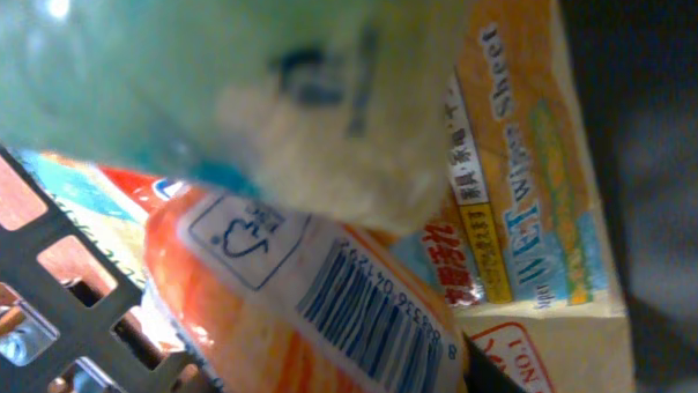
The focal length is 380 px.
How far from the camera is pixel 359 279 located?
0.229ft

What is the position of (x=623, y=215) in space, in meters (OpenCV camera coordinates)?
(0.062, 0.004, 0.083)

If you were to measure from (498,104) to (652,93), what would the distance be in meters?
0.030

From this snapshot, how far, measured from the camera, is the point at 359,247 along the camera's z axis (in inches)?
2.87

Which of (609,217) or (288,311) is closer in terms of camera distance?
(288,311)

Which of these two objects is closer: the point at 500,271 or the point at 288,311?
the point at 288,311

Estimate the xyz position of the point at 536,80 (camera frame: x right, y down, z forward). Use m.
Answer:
(0.034, -0.021, 0.066)

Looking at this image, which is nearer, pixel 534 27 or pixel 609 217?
pixel 534 27

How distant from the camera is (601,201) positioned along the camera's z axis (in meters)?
0.082

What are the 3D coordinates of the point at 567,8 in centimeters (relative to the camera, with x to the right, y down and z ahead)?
(3.9, -3.3, 6.5)

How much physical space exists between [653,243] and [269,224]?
0.086 metres

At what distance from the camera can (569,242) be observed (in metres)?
0.081

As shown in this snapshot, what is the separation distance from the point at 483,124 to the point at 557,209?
0.085 feet

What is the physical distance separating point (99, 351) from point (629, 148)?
0.172 metres

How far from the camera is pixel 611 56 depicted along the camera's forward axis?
6.8 cm

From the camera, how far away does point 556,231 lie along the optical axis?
79 millimetres

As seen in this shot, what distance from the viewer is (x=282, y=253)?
65mm

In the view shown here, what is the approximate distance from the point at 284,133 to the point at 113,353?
129mm

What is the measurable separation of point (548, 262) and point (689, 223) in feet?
0.100

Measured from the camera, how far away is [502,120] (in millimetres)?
68

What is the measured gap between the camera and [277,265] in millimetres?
63
